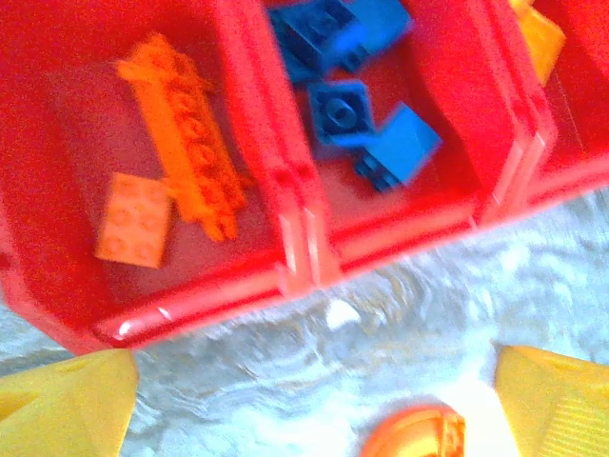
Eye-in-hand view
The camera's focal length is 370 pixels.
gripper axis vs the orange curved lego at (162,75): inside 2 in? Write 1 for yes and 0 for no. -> 0
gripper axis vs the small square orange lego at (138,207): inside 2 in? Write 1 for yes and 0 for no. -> 0
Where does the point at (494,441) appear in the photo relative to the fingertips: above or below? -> below
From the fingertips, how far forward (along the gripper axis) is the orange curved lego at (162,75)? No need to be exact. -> 6 in
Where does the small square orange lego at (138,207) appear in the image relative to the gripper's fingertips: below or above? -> above
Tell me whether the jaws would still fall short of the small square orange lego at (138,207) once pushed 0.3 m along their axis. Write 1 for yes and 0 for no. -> 0
